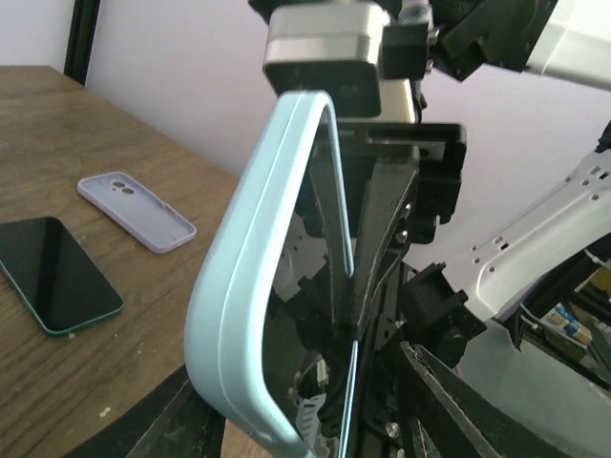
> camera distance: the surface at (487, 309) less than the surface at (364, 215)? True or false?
False.
